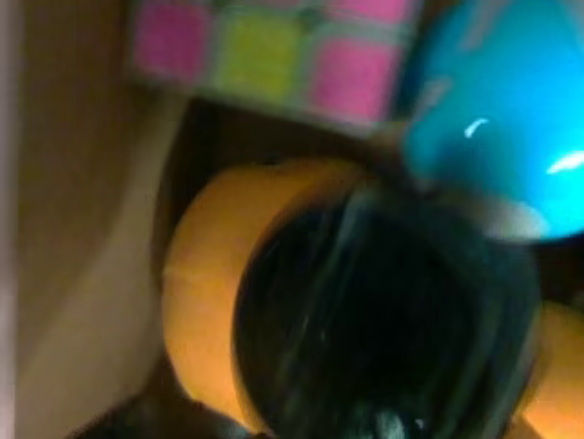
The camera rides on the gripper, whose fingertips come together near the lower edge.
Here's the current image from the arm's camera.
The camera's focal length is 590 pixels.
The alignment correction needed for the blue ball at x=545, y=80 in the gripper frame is 0.035 m to the right and 0.048 m up.
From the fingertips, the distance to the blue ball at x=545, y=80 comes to 0.071 m.
